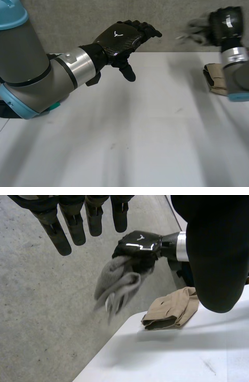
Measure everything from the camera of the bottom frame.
As for the tan cloth near (171, 309) and the point at (161, 361), the farther away is the tan cloth near (171, 309).
In camera coordinates, the point at (238, 366) has a depth of 12.5 inches.
The estimated depth of the point at (38, 252) from the camera is 25.9 inches.
The photo places the point at (84, 258) at a depth of 33.2 inches.
Comparing the point at (6, 286) with the point at (131, 251), the nearer to the camera is the point at (131, 251).
The estimated depth of the point at (175, 229) from the camera is 87.9 inches.
